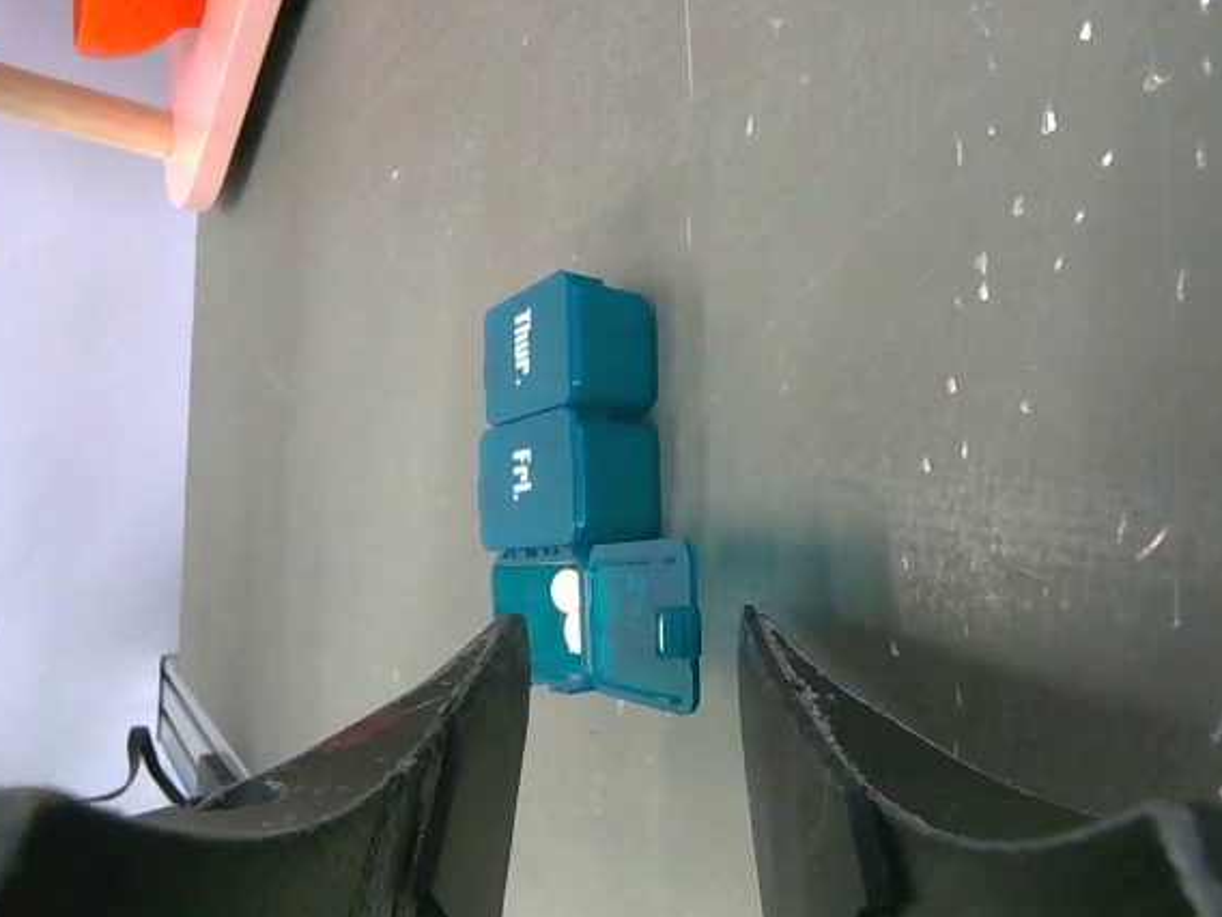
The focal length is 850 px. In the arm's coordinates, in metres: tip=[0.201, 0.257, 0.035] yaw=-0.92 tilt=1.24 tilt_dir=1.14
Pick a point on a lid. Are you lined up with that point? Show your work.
Lid: pixel (642, 584)
Where the gripper would land if lowered straight down: (641, 631)
Offset right in the picture ≈ 0.000 m
Offset up in the picture ≈ 0.009 m
Picture right, in the arm's axes = (cos(yaw), sin(yaw)) = (cos(-0.92), sin(-0.92)) = (0.606, -0.796)
Picture up, in the arm's axes = (-sin(yaw), cos(yaw)) = (0.796, 0.606)
Move = offset right × picture right + offset up × picture up = 0.000 × (0.606, -0.796) + 0.009 × (0.796, 0.606) = (0.007, 0.005) m
Target = tip + move = (0.201, 0.257) + (0.007, 0.005) = (0.208, 0.262) m
Length of the move = √(0.007² + 0.005²) = 0.009 m
Lined up (within 0.02 m)? 0.009 < 0.02, so yes
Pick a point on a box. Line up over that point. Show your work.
Box: pixel (569, 343)
Where the gripper would land if lowered straight down: (641, 631)
Offset right in the picture ≈ -0.022 m
Offset up in the picture ≈ 0.058 m
Picture right, in the arm's axes = (cos(yaw), sin(yaw)) = (cos(-0.92), sin(-0.92)) = (0.606, -0.796)
Picture up, in the arm's axes = (-sin(yaw), cos(yaw)) = (0.796, 0.606)
Move = offset right × picture right + offset up × picture up = -0.022 × (0.606, -0.796) + 0.058 × (0.796, 0.606) = (0.033, 0.053) m
Target = tip + move = (0.201, 0.257) + (0.033, 0.053) = (0.234, 0.310) m
Length of the move = √(0.033² + 0.053²) = 0.062 m
Lined up already (within 0.02 m)? 0.062 ≥ 0.02, so no
